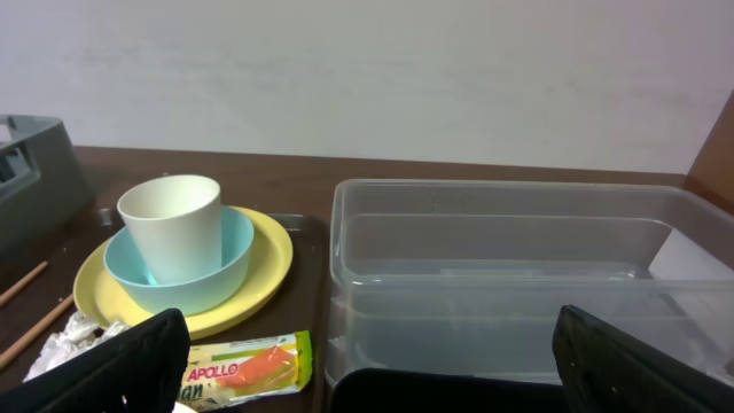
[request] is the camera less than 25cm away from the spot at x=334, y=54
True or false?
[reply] false
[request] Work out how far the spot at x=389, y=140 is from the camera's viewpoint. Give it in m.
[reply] I'd say 0.602m.
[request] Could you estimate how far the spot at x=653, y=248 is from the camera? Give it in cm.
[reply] About 37.8cm from the camera.
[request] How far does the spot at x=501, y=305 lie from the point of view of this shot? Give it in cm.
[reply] That's 23.1cm.
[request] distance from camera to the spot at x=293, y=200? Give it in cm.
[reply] 48.9cm.
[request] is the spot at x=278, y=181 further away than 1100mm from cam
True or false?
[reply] false
